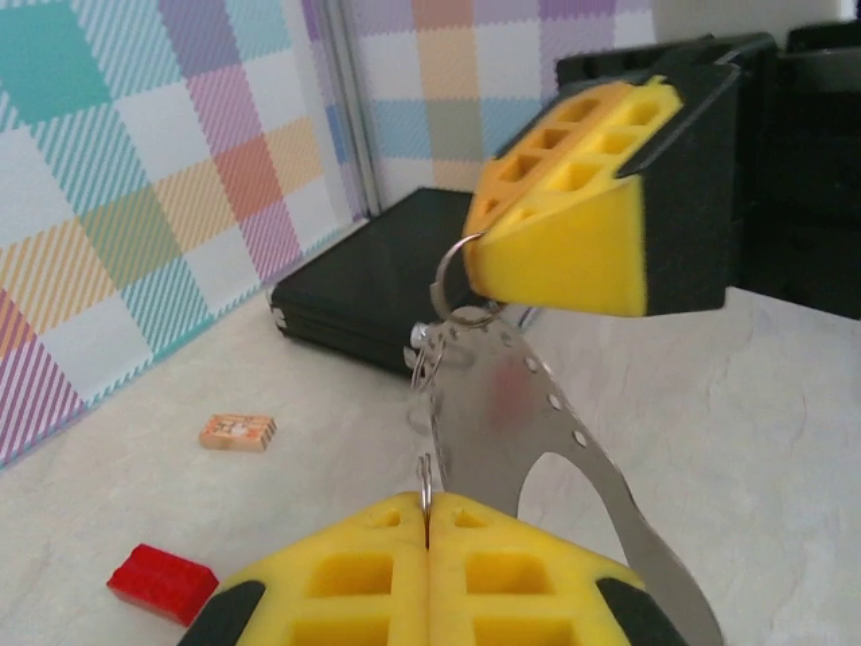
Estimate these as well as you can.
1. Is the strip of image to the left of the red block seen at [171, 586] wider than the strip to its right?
No
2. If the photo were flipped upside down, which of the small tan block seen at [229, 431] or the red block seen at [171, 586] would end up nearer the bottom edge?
The small tan block
